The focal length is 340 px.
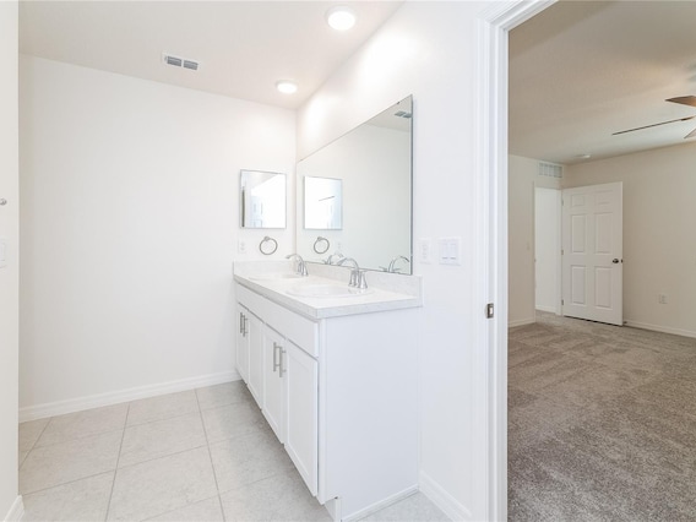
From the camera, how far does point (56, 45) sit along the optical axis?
7.13ft

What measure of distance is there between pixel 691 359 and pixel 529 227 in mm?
2282

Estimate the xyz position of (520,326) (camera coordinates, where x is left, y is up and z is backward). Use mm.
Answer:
(-2411, -917, -4816)

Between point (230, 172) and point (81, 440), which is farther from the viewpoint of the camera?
point (230, 172)

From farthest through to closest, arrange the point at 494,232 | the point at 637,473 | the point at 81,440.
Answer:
the point at 81,440 → the point at 637,473 → the point at 494,232

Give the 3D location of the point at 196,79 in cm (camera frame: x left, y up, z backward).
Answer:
(114, 137, -260)

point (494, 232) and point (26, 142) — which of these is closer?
point (494, 232)

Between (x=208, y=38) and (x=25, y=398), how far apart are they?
2.64m

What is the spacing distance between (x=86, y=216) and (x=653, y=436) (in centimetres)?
398

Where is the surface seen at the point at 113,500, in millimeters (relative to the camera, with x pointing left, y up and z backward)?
(1064, -1086, -1561)

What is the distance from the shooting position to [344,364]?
4.76 ft

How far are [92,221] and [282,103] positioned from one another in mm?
1770

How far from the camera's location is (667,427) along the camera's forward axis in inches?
85.6

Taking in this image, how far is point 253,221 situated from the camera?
3012 mm

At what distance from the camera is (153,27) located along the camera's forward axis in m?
1.99

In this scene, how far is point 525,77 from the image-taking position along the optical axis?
2.67 m

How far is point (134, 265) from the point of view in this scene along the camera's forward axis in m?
2.62

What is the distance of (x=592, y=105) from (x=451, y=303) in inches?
116

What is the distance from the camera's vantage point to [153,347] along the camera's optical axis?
270cm

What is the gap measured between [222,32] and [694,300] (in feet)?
19.2

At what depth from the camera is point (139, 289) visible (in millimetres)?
2641

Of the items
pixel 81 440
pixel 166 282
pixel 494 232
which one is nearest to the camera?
pixel 494 232
